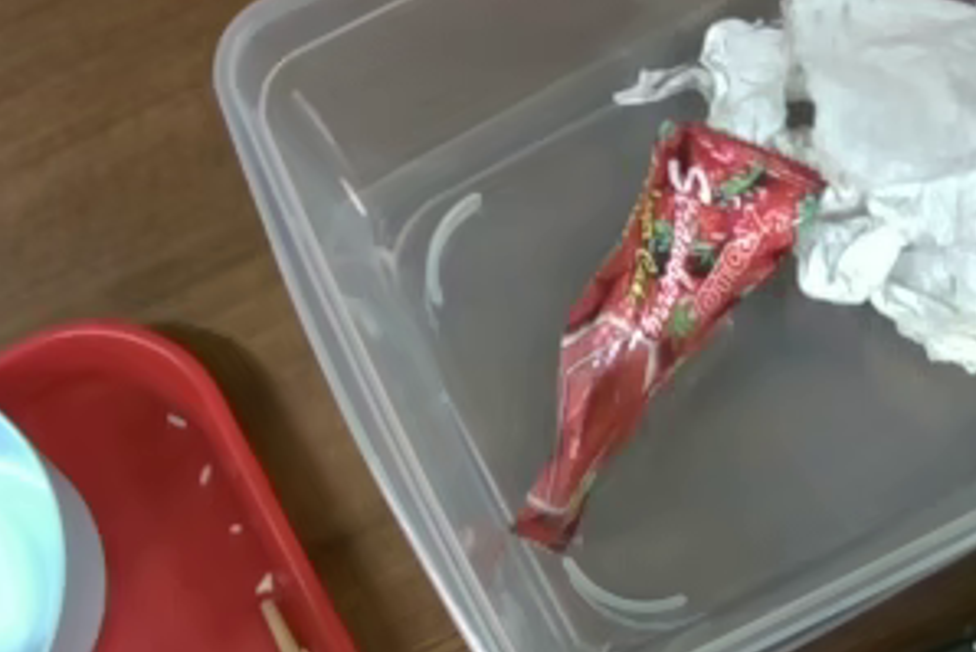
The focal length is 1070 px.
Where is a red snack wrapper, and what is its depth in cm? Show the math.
Position in the image: (728, 194)
Endpoints: (547, 544), (751, 144)
Apparent size = sqrt((751 - 547)^2 + (544 - 144)^2) = 449 px
Physical size: about 13.3 cm
Distance from the camera = focal length * physical size / apparent size = 1070 * 13.3 / 449 = 31.7 cm
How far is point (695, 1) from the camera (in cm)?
33.0
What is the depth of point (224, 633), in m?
0.321
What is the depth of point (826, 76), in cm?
29.6
